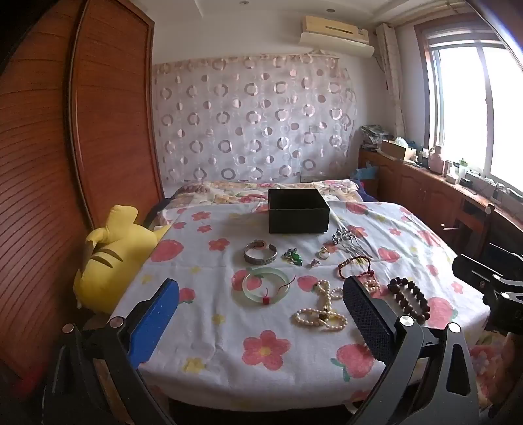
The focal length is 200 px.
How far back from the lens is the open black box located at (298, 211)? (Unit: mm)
approx. 396 millimeters
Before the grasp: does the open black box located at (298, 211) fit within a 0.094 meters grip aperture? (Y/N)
N
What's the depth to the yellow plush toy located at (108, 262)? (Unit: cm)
approx. 46 centimeters
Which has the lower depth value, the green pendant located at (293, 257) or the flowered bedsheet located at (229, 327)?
the flowered bedsheet
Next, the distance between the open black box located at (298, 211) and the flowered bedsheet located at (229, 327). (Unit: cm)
approx. 26 centimeters
